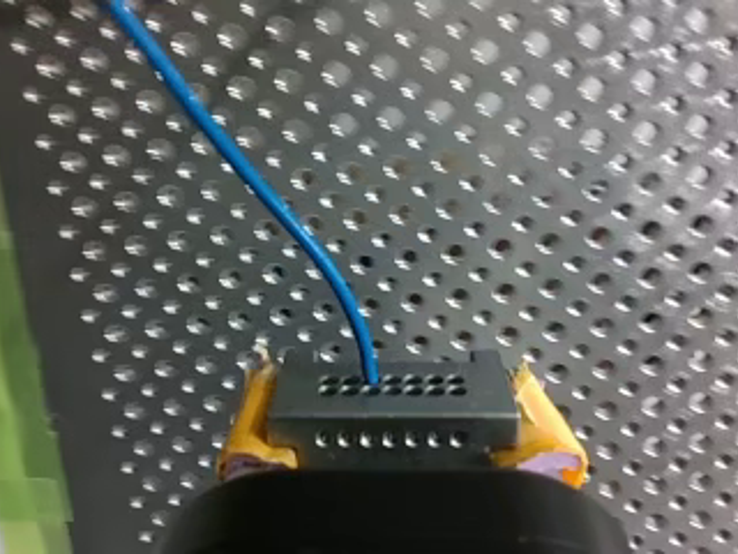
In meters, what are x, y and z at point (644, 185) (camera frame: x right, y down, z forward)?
(0.113, -0.037, 0.284)

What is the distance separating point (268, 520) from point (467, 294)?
23.2 centimetres

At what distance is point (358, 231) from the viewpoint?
301 mm

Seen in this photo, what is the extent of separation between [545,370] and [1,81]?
267mm

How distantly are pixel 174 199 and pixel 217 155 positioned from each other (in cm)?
2.9

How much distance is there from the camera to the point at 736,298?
0.290 meters

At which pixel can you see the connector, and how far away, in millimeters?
(397, 405), 123 millimeters

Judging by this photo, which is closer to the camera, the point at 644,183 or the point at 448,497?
the point at 448,497

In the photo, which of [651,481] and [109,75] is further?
[651,481]

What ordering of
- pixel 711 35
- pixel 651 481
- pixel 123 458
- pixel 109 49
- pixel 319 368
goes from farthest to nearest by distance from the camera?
pixel 123 458 > pixel 651 481 > pixel 109 49 > pixel 711 35 > pixel 319 368

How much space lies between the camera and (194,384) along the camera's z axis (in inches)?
13.15

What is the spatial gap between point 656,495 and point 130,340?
25.5 cm

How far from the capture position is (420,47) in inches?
10.95

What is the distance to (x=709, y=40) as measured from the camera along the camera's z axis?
0.870 feet

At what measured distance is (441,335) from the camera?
1.015 ft

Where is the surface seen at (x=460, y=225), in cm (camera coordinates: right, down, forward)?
(3.9, -2.2, 29.5)

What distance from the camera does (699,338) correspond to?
296 mm

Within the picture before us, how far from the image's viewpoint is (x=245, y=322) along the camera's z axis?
12.69 inches
